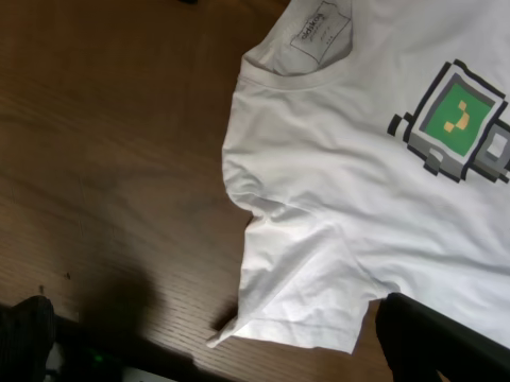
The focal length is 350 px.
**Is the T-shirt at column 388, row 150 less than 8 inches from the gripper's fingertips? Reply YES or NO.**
NO.

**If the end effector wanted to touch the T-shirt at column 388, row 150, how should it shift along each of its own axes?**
6.9 inches to the right, then 1.8 inches down, then 10.3 inches forward.

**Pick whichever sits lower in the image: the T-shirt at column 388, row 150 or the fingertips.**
The fingertips.

